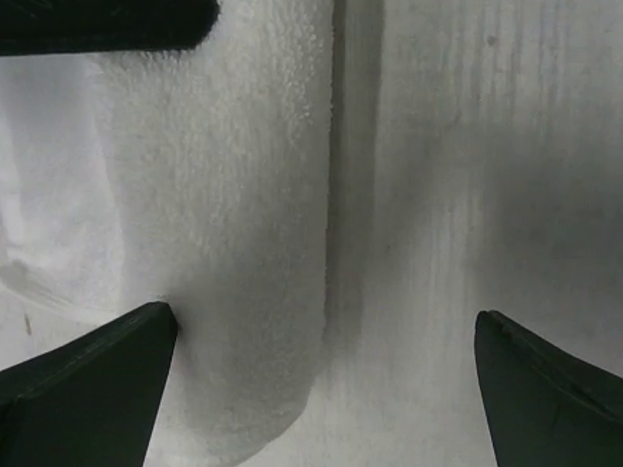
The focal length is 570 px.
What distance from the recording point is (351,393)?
202mm

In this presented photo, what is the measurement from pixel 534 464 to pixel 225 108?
103 mm

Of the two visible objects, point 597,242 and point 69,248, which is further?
point 69,248

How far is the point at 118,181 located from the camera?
0.496ft

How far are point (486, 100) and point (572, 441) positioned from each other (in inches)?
3.89

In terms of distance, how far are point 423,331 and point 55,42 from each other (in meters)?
0.131

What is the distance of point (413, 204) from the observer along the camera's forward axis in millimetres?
172

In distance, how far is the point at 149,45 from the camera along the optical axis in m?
0.134

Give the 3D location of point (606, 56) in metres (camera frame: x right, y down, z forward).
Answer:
(0.074, -0.044, 0.137)

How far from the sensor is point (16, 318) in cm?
29.3

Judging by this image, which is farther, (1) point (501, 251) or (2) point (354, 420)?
(2) point (354, 420)

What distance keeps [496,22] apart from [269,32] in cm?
6.1

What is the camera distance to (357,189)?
0.592 feet

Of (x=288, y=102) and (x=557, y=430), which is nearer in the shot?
(x=557, y=430)

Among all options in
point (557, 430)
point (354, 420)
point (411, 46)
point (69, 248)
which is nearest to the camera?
point (557, 430)

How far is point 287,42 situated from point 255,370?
8.4cm

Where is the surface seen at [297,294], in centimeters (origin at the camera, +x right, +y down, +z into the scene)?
(-0.4, 1.6, 15.2)

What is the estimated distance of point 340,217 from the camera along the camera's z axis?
0.610 ft

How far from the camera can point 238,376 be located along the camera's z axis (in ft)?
0.493

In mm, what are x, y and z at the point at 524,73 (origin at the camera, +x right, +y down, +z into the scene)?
(57, -42, 148)

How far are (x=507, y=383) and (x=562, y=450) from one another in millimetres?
30

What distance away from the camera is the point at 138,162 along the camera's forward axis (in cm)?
14.6

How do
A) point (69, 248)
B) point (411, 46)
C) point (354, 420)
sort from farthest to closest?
point (69, 248)
point (354, 420)
point (411, 46)
